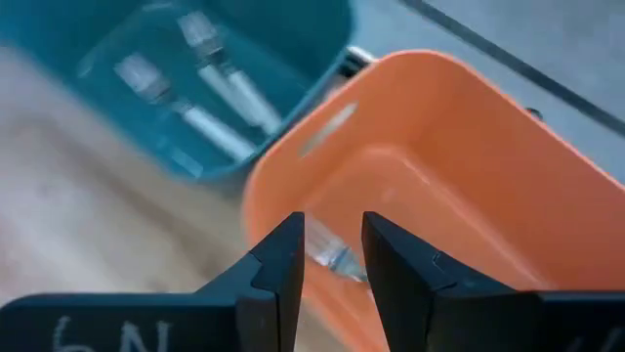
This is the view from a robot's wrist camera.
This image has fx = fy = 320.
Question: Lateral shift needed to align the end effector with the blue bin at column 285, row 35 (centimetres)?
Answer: left: 3.7 centimetres

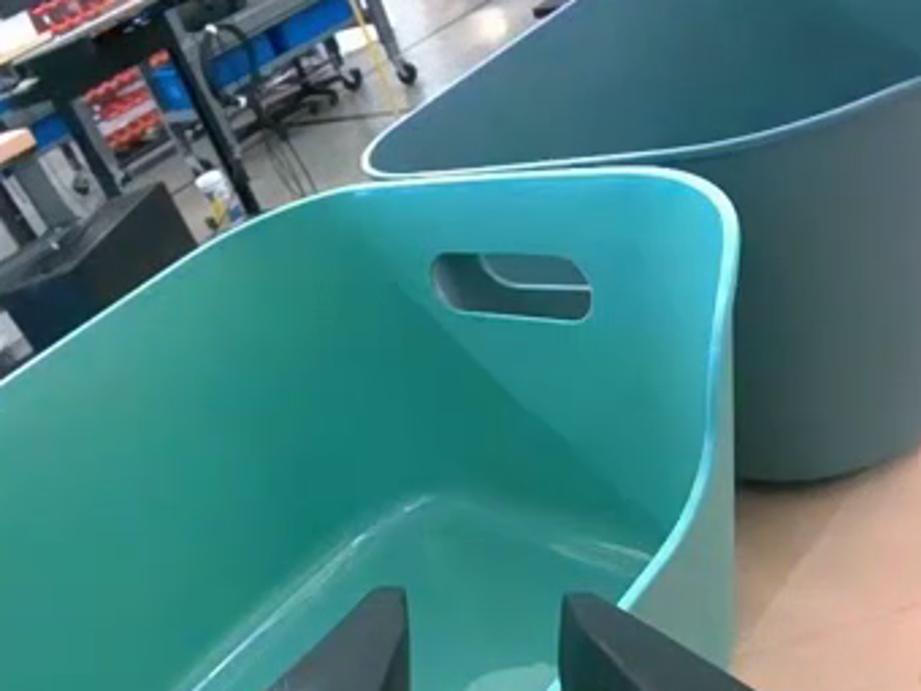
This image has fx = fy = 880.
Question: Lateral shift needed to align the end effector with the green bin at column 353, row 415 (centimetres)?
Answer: left: 2.9 centimetres

